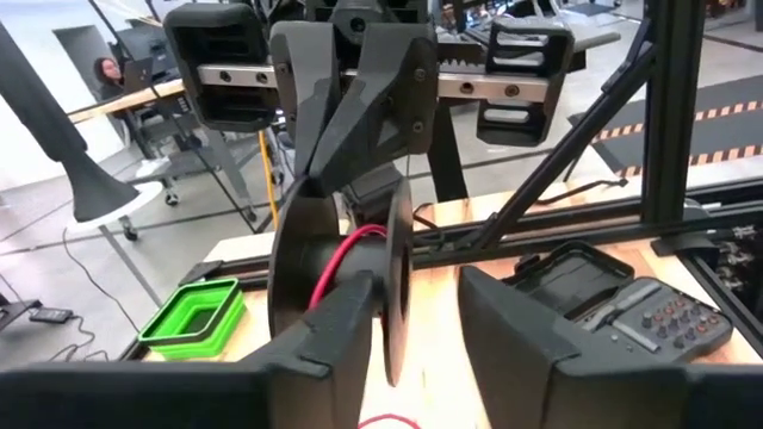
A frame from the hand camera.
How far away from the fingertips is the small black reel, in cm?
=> Roughly 3.9 centimetres.
